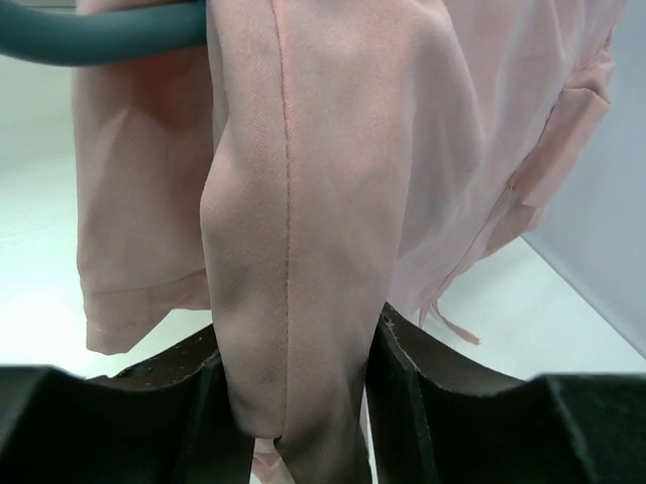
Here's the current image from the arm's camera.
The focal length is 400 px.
**Which one is farther, camera-wise: the spot at pixel column 583, row 367 or the spot at pixel column 352, row 80?**
the spot at pixel column 583, row 367

**Need to know how much deeper the spot at pixel column 59, row 262 is than the spot at pixel column 447, row 107. Round it.**
10 in

**Depth-wise, the spot at pixel column 389, row 165 or the spot at pixel column 487, row 386: which comes first?**
the spot at pixel column 487, row 386

**Distance of the spot at pixel column 372, row 324 from the lens? Round it.**
4 in

